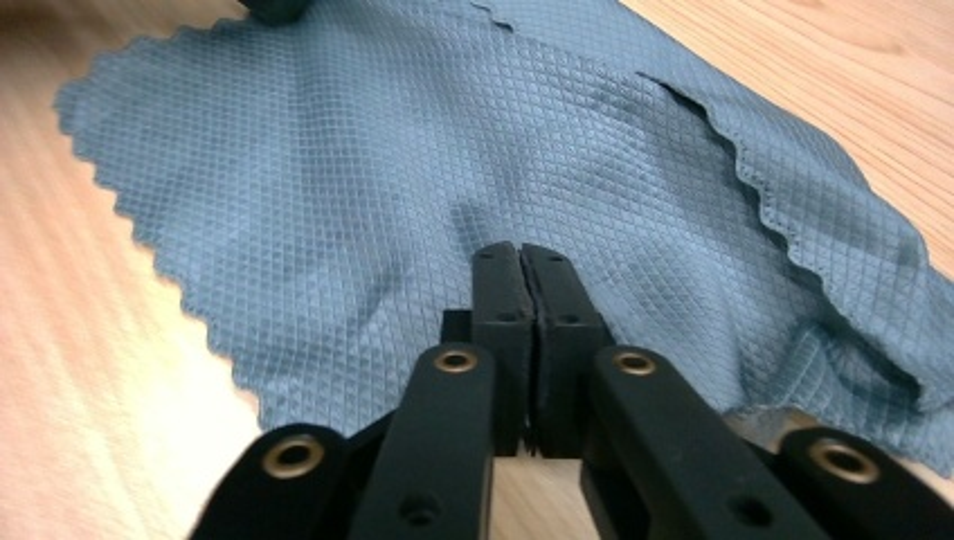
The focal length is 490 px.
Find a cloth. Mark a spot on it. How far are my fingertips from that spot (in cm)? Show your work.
Where the fingertips would meet: at (514, 298), depth ≈ 11.2 cm
Cloth: at (392, 133), depth ≈ 14.8 cm
Forward = object depth - fingertip depth = 14.8 - 11.2 = 3.6 cm
Right of the fingertips ≈ -3.4 cm
Down from the fingertips ≈ -4.8 cm
Distance = √(forward² + right² + down²) = √(3.6² + (-3.4)² + (-4.8)²) = 6.9 cm
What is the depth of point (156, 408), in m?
0.113
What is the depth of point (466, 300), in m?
0.110
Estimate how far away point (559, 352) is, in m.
0.078
